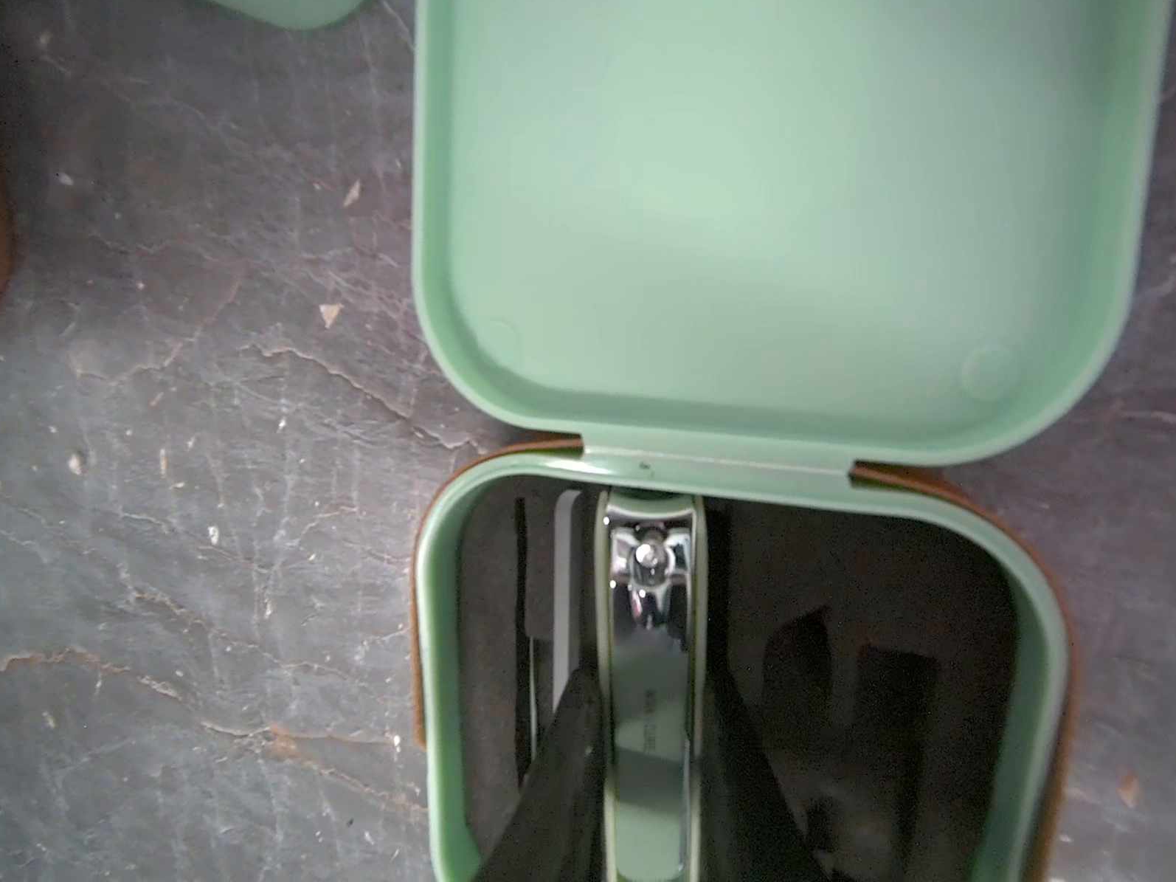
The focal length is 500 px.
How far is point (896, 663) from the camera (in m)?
0.092
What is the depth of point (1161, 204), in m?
0.077
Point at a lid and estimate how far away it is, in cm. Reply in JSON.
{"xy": [777, 222], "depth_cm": 8.7}
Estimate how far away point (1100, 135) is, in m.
0.077
